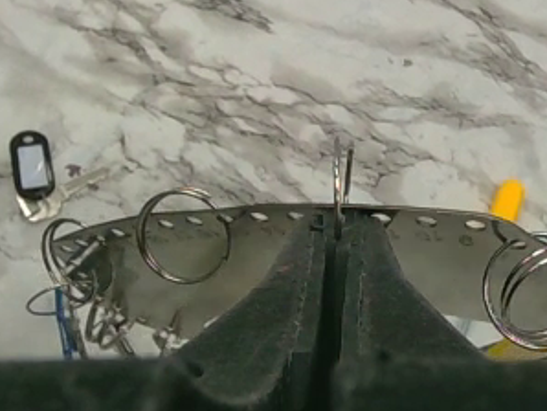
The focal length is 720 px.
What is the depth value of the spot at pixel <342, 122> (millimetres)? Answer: approx. 498 millimetres
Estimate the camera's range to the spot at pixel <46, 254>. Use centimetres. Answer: approx. 43.9 centimetres
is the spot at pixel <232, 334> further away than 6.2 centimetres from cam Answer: yes
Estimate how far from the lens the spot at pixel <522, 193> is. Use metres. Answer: approx. 0.470 metres
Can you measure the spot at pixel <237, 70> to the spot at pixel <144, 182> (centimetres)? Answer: approx. 10.6 centimetres
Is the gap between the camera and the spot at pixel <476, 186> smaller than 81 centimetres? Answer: yes
